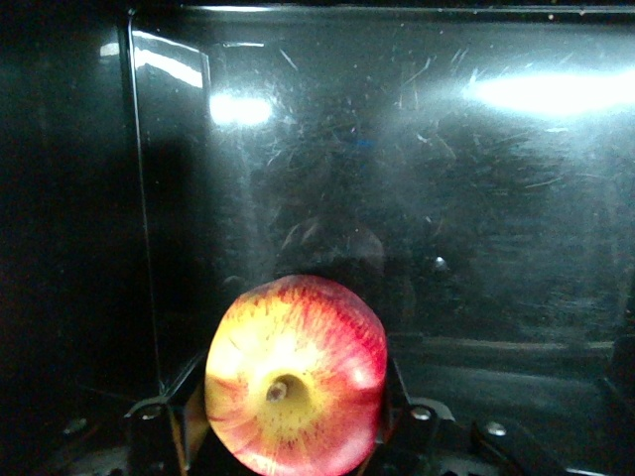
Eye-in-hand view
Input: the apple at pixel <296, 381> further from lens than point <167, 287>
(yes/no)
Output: no
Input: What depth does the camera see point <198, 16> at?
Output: approx. 16.9 cm
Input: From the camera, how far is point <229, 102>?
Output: approx. 17.7 cm
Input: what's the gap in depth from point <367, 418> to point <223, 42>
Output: approx. 4.1 cm
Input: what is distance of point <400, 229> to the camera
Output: approx. 18.2 cm
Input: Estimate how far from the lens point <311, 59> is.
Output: approx. 16.7 cm
